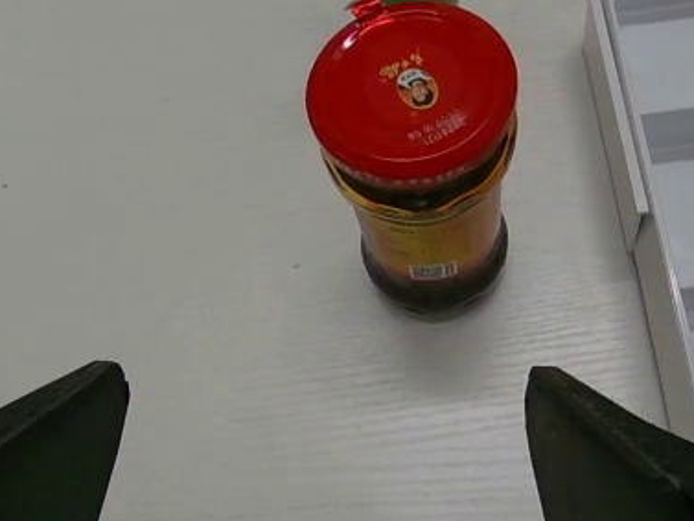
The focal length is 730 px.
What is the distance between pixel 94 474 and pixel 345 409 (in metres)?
0.198

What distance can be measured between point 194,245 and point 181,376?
0.226 feet

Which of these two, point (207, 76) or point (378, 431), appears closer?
point (378, 431)

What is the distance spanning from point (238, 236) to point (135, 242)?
0.056 meters

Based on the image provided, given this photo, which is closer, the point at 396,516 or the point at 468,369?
the point at 396,516

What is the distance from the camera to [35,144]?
0.417 m

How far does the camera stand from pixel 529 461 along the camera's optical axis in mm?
301

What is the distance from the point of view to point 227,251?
1.204 ft

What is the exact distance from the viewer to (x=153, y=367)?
0.348m

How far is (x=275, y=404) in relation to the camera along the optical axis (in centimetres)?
33.0

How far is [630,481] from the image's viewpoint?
0.091 m

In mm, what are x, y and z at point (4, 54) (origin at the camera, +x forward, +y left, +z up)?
(451, 211, 127)

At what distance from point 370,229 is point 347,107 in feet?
0.179

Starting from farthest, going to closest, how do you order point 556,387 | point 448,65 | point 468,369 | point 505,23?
point 505,23 → point 468,369 → point 448,65 → point 556,387

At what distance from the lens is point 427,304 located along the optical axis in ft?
1.044

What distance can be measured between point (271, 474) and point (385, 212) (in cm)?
14.2

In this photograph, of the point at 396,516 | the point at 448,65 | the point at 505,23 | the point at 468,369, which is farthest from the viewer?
the point at 505,23

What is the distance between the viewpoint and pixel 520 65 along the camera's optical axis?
38.2 cm

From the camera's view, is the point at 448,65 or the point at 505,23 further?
the point at 505,23

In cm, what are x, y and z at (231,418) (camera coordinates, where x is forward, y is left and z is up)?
(33.1, 5.4, -7.3)

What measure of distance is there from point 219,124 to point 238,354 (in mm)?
133

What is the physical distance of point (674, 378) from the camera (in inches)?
11.10

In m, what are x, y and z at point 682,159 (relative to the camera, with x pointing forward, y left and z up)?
(0.335, -0.155, 0.047)
